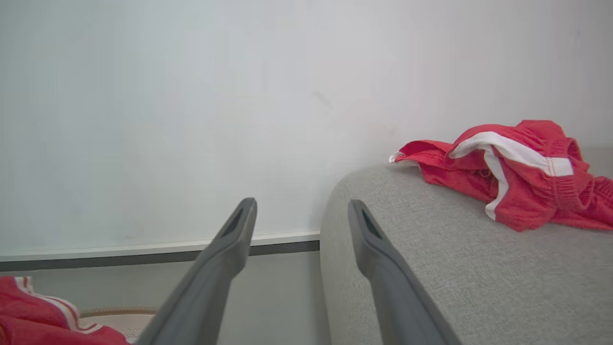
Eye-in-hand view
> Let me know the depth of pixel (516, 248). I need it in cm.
20.9
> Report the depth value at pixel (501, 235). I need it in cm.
22.4
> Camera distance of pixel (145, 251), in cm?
64.4
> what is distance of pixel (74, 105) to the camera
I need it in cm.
44.4
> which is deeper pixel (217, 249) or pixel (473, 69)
pixel (473, 69)
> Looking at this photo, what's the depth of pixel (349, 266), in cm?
28.3
